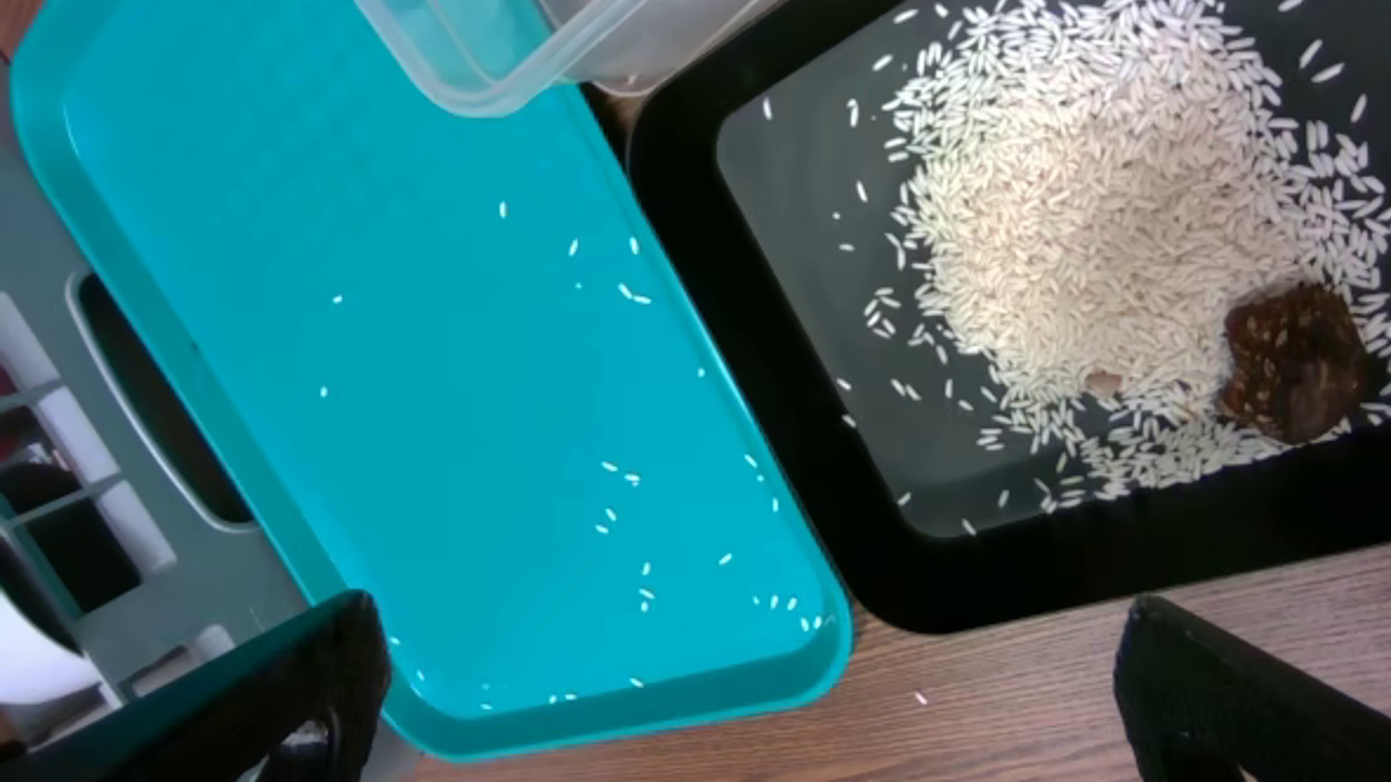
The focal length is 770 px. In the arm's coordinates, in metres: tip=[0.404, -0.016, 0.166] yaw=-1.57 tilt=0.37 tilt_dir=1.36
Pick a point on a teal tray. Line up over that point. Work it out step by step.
Teal tray: at (416, 361)
Spot straight below the gripper: (940, 295)
Offset right in the picture ≈ -0.224 m
Offset up in the picture ≈ -0.055 m
Picture right, in the arm's axes = (cos(yaw), sin(yaw)) = (cos(-1.57), sin(-1.57)) = (0.001, -1.000)
Picture up, in the arm's axes = (-sin(yaw), cos(yaw)) = (1.000, 0.001)
Move = offset right · picture right + offset up · picture up = -0.224 · (0.001, -1.000) + (-0.055) · (1.000, 0.001) = (-0.055, 0.224) m
Target = tip + move = (0.404, -0.016) + (-0.055, 0.224) = (0.349, 0.208) m
Distance to move = √((-0.055)² + 0.224²) = 0.231 m
Lined up to begin with (within 0.02 m)? 0.231 ≥ 0.02, so no
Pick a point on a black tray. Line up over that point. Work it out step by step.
Black tray: at (1385, 486)
Spot straight below the gripper: (940, 295)
Offset right in the picture ≈ 0.125 m
Offset up in the picture ≈ -0.040 m
Picture right, in the arm's axes = (cos(yaw), sin(yaw)) = (cos(-1.57), sin(-1.57)) = (0.001, -1.000)
Picture up, in the arm's axes = (-sin(yaw), cos(yaw)) = (1.000, 0.001)
Move = offset right · picture right + offset up · picture up = 0.125 · (0.001, -1.000) + (-0.040) · (1.000, 0.001) = (-0.040, -0.125) m
Target = tip + move = (0.404, -0.016) + (-0.040, -0.125) = (0.364, -0.141) m
Distance to move = √((-0.040)² + (-0.125)²) = 0.131 m
Lined up to begin with (within 0.02 m)? 0.131 ≥ 0.02, so no
